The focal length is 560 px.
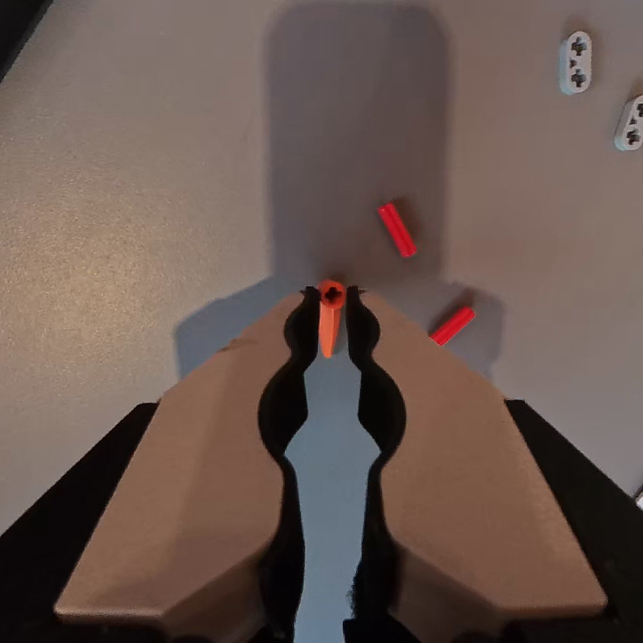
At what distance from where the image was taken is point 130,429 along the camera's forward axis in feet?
0.299

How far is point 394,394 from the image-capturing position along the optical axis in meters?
0.097

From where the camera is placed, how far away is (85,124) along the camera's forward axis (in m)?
0.141

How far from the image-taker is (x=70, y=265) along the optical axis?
147 mm

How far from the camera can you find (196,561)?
2.71 inches

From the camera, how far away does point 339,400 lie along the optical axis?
0.167 m

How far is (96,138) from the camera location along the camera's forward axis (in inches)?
5.61
